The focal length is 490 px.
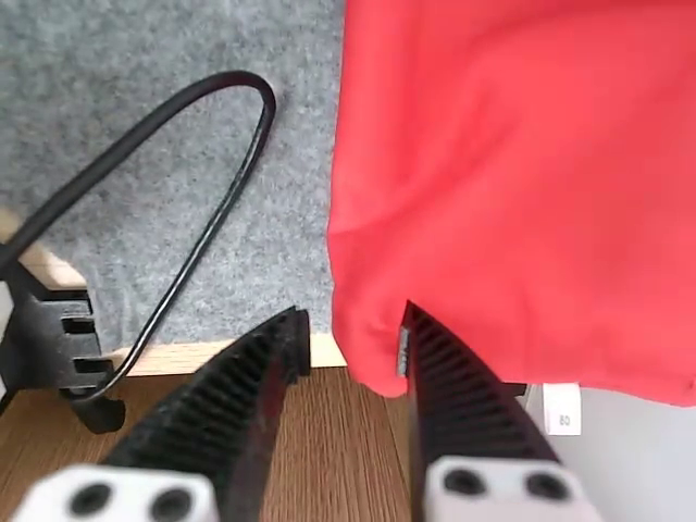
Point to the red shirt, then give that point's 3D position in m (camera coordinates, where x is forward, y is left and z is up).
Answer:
(523, 164), at (0.149, -0.055, 0.027)

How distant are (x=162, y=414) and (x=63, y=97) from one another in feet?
0.309

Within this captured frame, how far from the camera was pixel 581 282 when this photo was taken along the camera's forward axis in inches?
6.48

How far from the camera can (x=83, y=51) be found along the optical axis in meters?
0.129

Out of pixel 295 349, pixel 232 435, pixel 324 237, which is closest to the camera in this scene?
pixel 232 435

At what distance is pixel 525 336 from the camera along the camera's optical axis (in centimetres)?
16.5

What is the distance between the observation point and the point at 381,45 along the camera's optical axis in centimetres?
12.9

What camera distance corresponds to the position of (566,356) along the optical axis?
6.60 inches

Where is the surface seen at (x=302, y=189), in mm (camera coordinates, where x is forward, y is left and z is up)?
(152, 12, 20)

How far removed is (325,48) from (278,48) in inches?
0.50

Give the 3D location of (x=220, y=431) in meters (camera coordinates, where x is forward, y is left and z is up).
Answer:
(0.089, 0.022, -0.032)

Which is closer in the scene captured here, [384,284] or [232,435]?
[232,435]

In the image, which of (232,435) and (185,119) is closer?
(232,435)

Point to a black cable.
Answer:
(208, 234)

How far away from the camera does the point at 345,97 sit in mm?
136

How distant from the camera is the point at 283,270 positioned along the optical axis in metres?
0.164

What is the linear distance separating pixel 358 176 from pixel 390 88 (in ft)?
0.085

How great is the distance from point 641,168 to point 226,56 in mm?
128

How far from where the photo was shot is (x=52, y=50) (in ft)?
0.422

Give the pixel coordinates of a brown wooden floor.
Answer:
[326,457]
